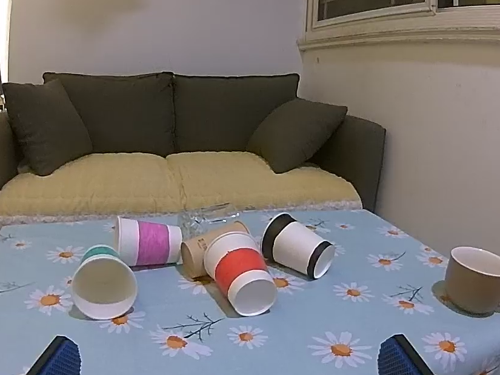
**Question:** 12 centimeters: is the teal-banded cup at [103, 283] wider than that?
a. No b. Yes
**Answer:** a

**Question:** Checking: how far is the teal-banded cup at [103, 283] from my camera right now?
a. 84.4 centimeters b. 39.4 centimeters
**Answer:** b

